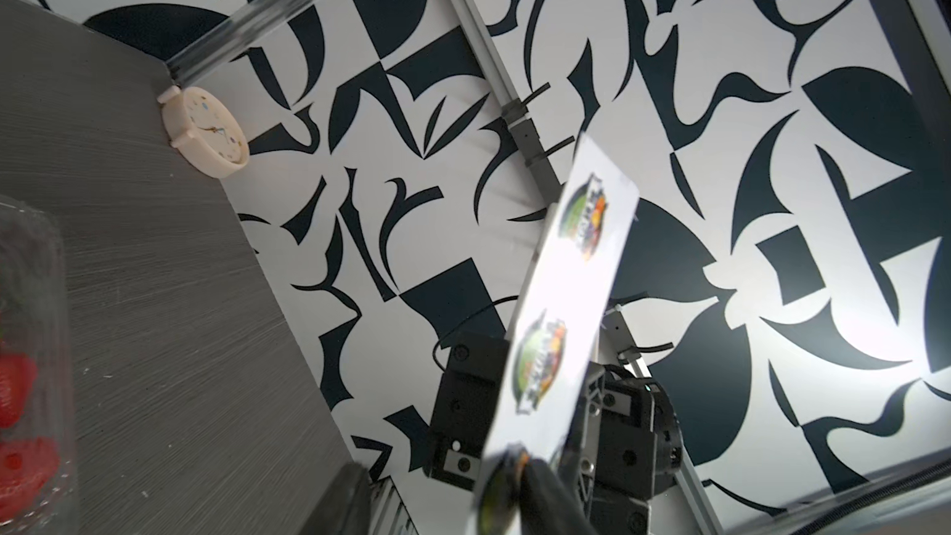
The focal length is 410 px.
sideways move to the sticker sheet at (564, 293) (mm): 29 right
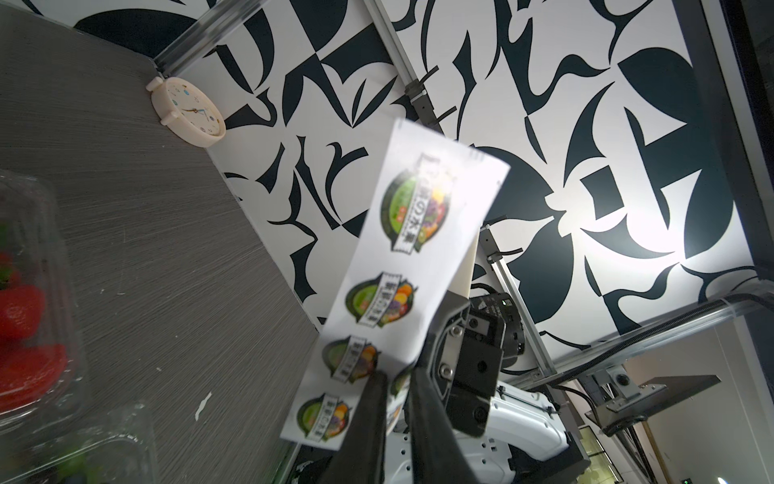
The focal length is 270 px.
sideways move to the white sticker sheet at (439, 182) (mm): 11 right
